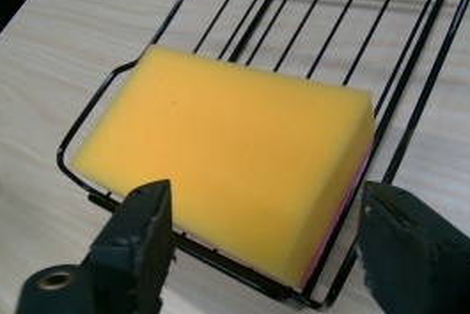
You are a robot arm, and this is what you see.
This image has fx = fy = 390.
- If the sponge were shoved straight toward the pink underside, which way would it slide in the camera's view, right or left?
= right
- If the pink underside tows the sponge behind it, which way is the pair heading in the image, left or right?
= right
